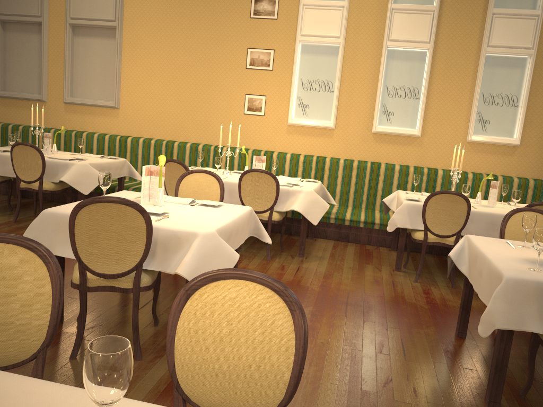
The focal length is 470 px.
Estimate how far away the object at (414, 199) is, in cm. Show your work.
Edge pixels: (405, 197), (421, 200)
Actual size ≈ 16.9 cm
Apparent size = √((421 - 405)² + (200 - 197)²) = 16 px
Depth = focal length · actual size / apparent size = 470 · 16.9 / 16 = 496.4 cm
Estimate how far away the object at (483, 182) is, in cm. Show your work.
Edge pixels: (491, 172), (475, 203)
Actual size ≈ 39.0 cm
Apparent size = √((491 - 475)² + (203 - 172)²) = 35 px
Depth = focal length · actual size / apparent size = 470 · 39.0 / 35 = 523.7 cm
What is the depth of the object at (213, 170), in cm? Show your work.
Edge pixels: (200, 169), (223, 171)
Actual size ≈ 29.7 cm
Apparent size = √((223 - 200)² + (171 - 169)²) = 23 px
Depth = focal length · actual size / apparent size = 470 · 29.7 / 23 = 606.9 cm
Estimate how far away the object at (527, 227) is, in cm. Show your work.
Edge pixels: (529, 212), (526, 247)
Actual size ≈ 23.7 cm
Apparent size = √((529 - 526)² + (247 - 212)²) = 35 px
Depth = focal length · actual size / apparent size = 470 · 23.7 / 35 = 318.3 cm
